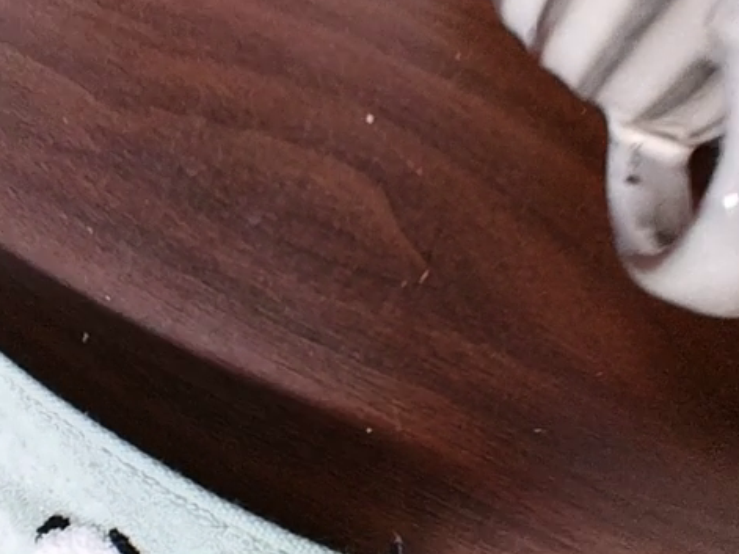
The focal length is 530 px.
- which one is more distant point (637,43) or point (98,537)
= point (98,537)
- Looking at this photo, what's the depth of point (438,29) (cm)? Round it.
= 11
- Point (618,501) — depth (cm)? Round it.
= 11
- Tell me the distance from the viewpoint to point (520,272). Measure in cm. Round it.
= 11
